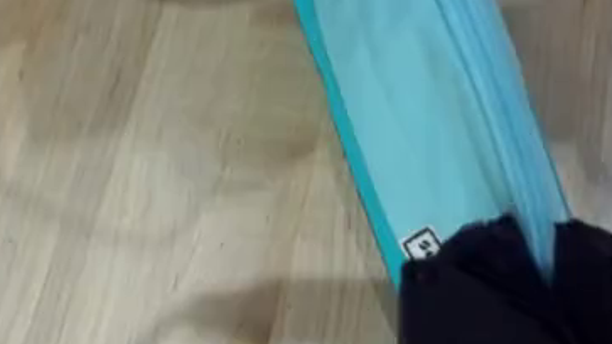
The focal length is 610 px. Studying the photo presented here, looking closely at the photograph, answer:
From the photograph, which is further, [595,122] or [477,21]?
[595,122]

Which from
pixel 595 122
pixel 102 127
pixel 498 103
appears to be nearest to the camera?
pixel 498 103

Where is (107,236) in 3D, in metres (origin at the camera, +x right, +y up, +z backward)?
(-0.090, -0.030, -0.297)

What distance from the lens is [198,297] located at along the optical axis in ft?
0.934

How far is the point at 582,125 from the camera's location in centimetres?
28.6

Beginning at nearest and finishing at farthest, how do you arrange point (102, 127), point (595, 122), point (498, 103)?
1. point (498, 103)
2. point (595, 122)
3. point (102, 127)

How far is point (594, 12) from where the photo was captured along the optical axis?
30.1 cm

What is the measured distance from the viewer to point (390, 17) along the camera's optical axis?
221 mm

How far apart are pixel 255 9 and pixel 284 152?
0.078 meters

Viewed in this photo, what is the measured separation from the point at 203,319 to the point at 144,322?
0.026 m

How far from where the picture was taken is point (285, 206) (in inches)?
11.48

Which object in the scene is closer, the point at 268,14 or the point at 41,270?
the point at 41,270

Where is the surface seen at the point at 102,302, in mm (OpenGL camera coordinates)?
(-90, -59, -289)

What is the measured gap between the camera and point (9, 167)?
312 mm

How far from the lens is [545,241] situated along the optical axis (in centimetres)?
17.9

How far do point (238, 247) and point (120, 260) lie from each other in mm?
54

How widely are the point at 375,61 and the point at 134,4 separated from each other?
15.8cm

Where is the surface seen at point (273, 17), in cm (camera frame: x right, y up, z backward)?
(-1.5, 7.8, -31.9)

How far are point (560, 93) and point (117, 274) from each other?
22.7cm

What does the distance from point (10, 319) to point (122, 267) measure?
52mm

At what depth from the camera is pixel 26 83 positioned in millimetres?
323

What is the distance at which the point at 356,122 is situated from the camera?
0.236m

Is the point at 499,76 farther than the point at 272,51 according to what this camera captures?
No
